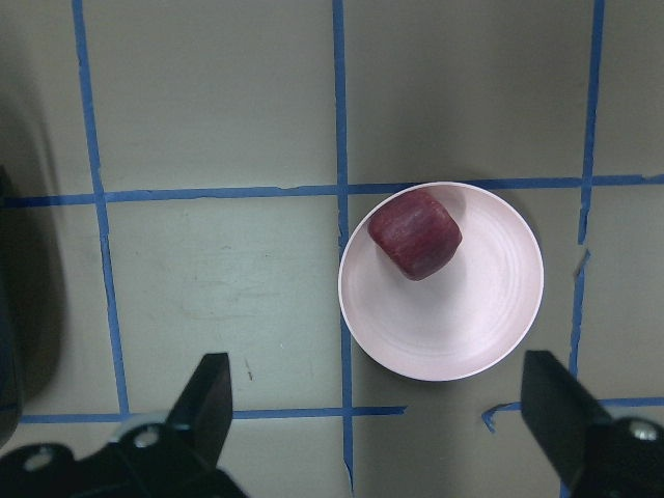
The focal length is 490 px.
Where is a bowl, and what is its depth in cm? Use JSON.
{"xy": [446, 326], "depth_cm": 49.7}
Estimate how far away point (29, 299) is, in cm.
49.3
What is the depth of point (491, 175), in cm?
47.3
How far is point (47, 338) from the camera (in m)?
0.502
